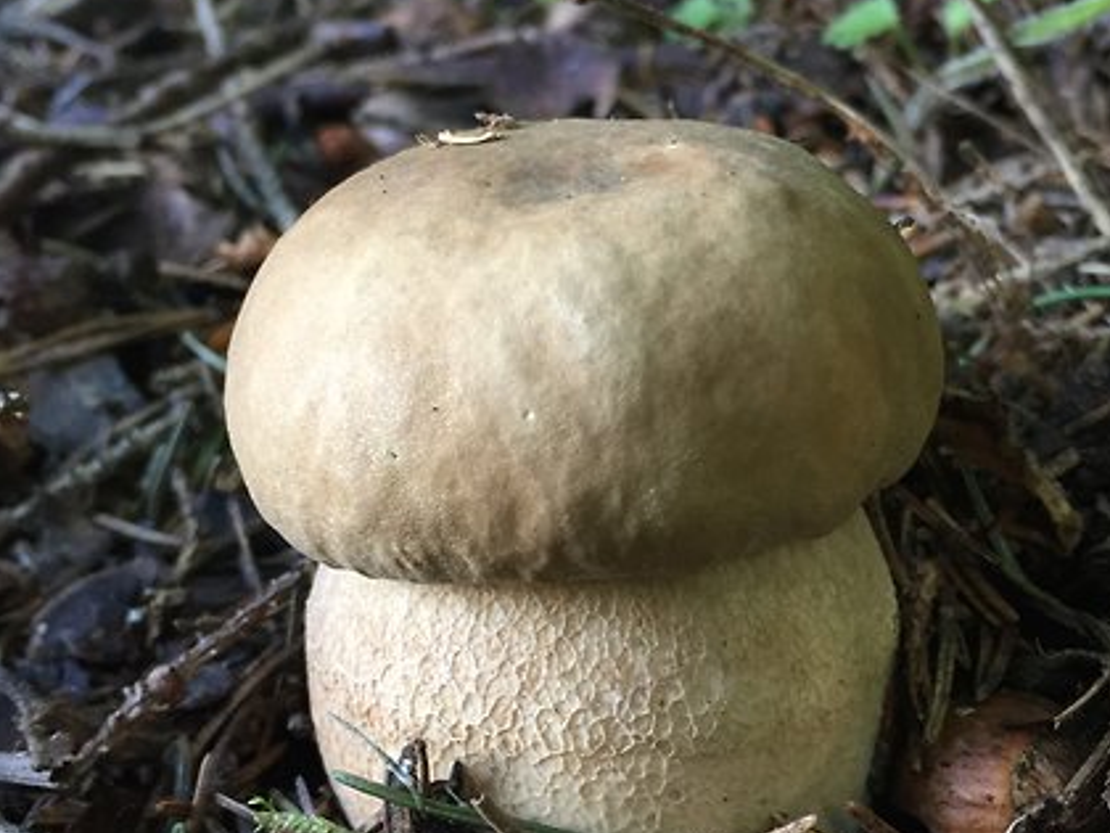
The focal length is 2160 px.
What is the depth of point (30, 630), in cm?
26.9
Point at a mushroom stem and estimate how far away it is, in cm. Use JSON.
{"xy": [619, 691], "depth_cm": 23.1}
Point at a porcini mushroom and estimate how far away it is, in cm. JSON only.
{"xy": [593, 466], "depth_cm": 20.8}
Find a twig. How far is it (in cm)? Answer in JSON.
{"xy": [825, 99], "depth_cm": 27.0}
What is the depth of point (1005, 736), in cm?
24.8
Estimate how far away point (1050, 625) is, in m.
0.263
